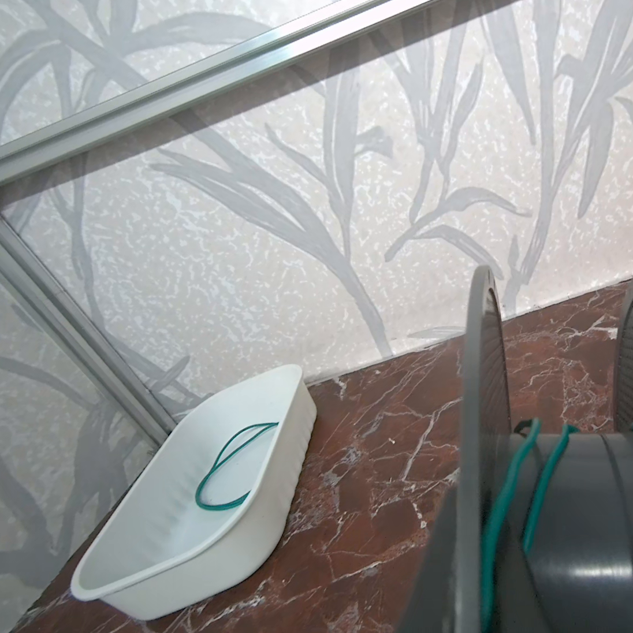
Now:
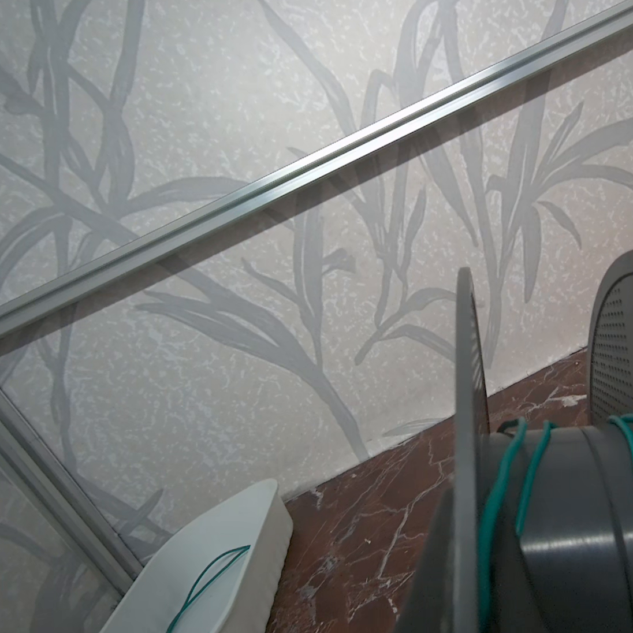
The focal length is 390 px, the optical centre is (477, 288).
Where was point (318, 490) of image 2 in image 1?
[341, 379]
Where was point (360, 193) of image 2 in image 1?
[404, 59]
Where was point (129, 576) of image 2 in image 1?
[163, 429]
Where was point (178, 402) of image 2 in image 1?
[200, 275]
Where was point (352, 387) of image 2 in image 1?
[380, 284]
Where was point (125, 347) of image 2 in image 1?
[143, 209]
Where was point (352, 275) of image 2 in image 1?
[387, 161]
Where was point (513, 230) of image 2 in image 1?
[579, 130]
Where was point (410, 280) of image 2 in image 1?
[452, 175]
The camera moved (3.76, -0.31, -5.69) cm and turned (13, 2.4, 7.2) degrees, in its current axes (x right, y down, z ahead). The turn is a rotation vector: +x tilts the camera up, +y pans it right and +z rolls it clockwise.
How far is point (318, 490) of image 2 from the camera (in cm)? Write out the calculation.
Same point in image 1: (341, 379)
Lens distortion: small, but non-square pixels can throw off triangulation
Depth by eye ≈ 57.4 cm
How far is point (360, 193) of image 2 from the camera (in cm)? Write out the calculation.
Same point in image 1: (404, 59)
Lens distortion: small, but non-square pixels can throw off triangulation
Depth by eye ≈ 55.7 cm
